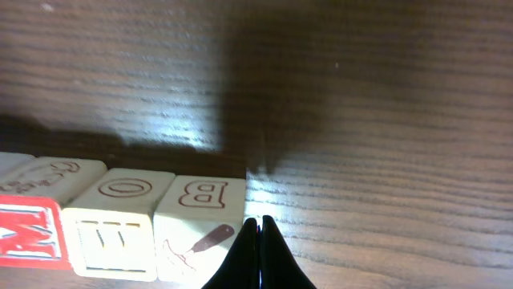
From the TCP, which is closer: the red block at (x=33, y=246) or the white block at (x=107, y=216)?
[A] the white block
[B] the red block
A
